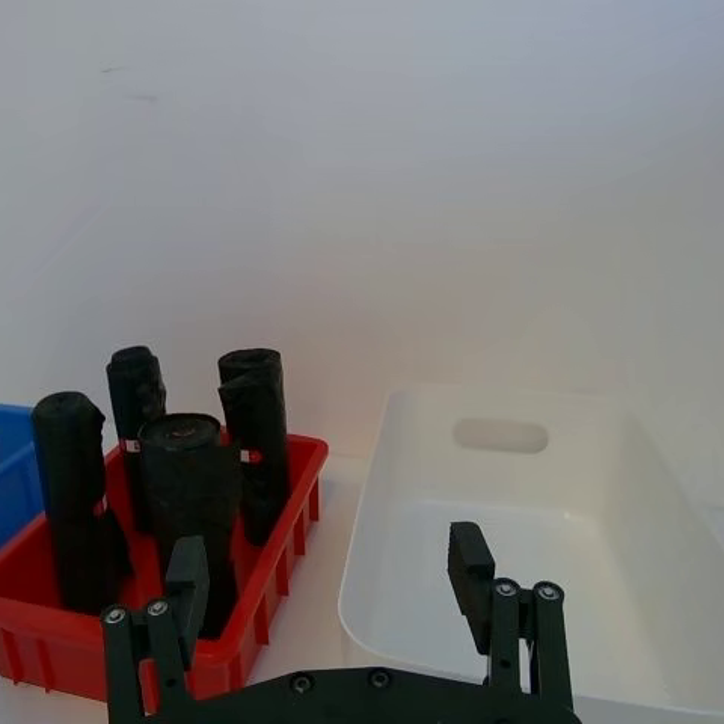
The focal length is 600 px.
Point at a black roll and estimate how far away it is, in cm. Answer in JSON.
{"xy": [91, 554], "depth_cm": 39.6}
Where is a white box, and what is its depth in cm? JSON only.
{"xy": [576, 501], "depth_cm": 50.3}
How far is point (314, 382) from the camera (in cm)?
60.7
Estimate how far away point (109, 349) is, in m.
0.66
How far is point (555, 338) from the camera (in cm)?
52.0
